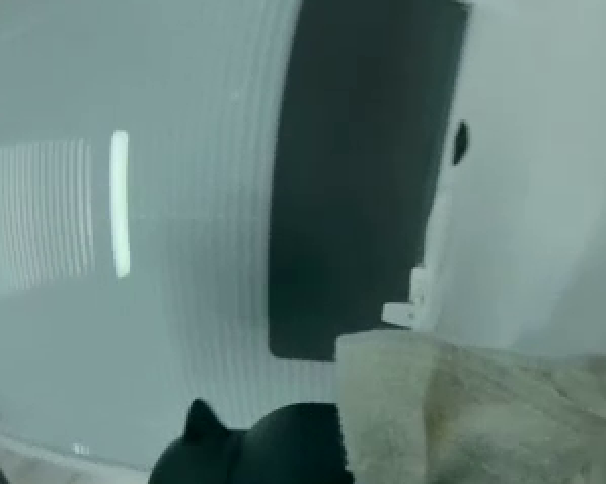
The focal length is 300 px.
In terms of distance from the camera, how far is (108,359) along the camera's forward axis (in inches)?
25.25

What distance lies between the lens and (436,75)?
1.455 feet

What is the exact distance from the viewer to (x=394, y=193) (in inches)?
18.77

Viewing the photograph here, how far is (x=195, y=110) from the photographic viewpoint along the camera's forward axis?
55.5 centimetres

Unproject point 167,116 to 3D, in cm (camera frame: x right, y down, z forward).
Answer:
(-23.9, -22.5, 56.4)

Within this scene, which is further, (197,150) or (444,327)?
(197,150)

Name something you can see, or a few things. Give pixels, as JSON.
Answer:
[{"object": "kettle", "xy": [248, 458]}, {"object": "pale cloth", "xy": [457, 414]}]

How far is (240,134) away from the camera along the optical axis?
54.8cm

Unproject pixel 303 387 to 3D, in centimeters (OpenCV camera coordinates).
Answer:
(-1.1, 29.3, 58.7)

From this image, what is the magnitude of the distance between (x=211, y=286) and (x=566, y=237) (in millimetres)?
556

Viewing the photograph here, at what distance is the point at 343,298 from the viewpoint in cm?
50.8

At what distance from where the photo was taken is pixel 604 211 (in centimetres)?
10.7

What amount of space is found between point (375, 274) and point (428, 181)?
0.170 metres

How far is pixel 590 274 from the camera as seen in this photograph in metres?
0.109

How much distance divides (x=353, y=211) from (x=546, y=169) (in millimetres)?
328

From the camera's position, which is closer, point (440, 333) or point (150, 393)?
point (440, 333)

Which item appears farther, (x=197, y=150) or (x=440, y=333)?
(x=197, y=150)

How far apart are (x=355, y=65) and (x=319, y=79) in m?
0.057
